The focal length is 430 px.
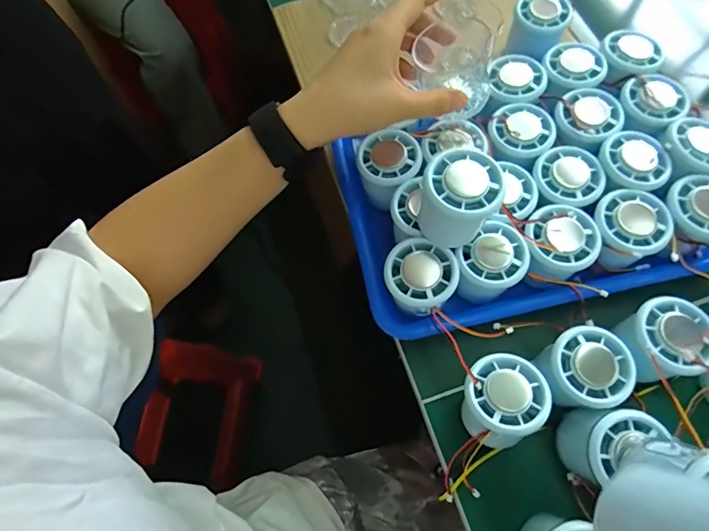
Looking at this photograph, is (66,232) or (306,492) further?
(306,492)

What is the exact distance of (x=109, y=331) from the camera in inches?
11.42

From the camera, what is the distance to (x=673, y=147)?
35.7 centimetres

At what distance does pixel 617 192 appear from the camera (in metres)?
0.353

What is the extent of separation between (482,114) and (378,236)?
0.147 meters

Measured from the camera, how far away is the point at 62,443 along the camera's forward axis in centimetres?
24.8

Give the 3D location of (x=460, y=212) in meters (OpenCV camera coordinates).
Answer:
(0.072, -0.036, 0.295)

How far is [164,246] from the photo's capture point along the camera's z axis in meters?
0.350

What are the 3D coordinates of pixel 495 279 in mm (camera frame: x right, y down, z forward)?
(109, 11, 334)

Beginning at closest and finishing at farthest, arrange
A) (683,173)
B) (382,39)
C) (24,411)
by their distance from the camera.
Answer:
(24,411), (382,39), (683,173)

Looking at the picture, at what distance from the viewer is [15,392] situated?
22.2 centimetres

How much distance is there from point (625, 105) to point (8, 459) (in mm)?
503

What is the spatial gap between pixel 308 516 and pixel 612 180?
43.8 cm

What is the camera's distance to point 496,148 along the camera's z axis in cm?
38.2

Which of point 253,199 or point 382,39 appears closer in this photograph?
point 382,39

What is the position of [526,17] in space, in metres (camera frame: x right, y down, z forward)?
(0.172, -0.249, 0.435)

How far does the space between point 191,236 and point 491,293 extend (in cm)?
25.2

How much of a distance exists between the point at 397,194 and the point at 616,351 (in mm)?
204

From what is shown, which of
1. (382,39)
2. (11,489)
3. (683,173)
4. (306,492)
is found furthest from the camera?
(306,492)

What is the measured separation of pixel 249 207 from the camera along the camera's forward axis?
353mm

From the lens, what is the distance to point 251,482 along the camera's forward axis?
1.673 ft

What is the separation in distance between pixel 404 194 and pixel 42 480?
0.302 metres

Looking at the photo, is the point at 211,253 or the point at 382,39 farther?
the point at 211,253
